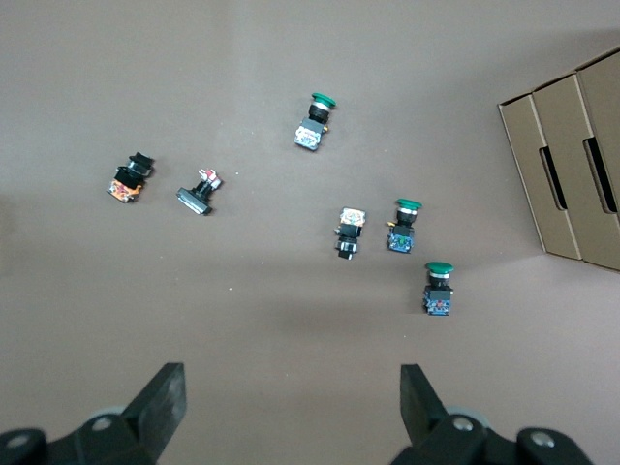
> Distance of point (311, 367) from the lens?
about 61 cm
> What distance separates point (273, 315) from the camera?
about 60 cm
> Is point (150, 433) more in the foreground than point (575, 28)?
yep
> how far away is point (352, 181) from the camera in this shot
about 58 cm
